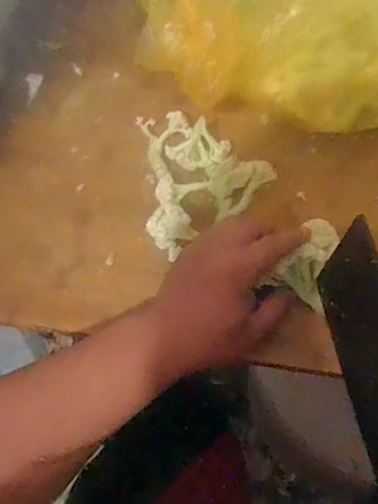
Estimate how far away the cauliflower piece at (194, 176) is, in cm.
46.5
